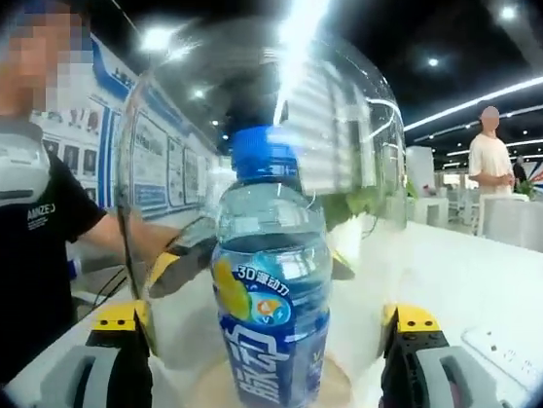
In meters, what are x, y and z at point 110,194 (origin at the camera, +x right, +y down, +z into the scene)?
(-1.570, -0.103, 1.555)

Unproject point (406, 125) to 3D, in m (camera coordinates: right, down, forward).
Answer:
(2.913, -1.709, 3.505)

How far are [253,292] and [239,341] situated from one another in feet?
0.115

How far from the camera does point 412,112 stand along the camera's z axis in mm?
3025

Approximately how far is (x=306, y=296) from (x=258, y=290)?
0.023 metres

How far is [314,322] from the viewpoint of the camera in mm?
92

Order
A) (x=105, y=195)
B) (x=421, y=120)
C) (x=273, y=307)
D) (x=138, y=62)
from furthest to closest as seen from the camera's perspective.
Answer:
(x=421, y=120), (x=138, y=62), (x=105, y=195), (x=273, y=307)

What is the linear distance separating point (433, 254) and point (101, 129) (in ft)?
7.971

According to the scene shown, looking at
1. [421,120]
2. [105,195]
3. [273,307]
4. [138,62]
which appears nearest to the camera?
[273,307]

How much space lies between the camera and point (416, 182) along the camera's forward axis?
4.446 m

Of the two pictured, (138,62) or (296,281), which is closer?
(296,281)

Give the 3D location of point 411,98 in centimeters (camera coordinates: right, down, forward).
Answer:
(246.1, -185.4, 264.4)

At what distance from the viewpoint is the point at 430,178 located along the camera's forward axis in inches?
168.50

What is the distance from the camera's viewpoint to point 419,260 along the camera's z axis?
0.443 m

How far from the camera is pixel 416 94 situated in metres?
2.481

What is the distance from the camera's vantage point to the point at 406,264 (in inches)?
17.24

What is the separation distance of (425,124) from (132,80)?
5.165m

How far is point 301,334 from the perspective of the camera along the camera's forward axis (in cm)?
8.7

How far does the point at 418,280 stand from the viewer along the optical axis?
33.4 cm

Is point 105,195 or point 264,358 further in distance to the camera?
point 105,195

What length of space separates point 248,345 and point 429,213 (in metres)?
4.408

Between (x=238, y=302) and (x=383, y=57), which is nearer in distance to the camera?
(x=238, y=302)
